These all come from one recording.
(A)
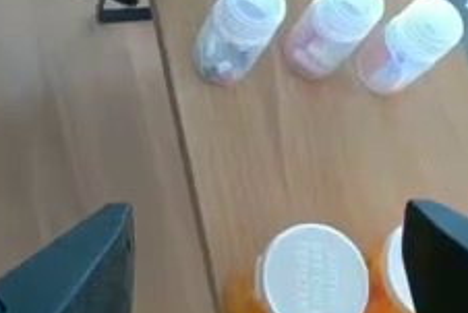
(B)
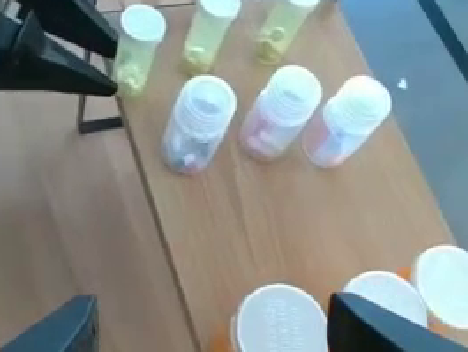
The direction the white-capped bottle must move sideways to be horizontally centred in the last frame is left.
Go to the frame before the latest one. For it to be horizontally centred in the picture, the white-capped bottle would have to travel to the left.
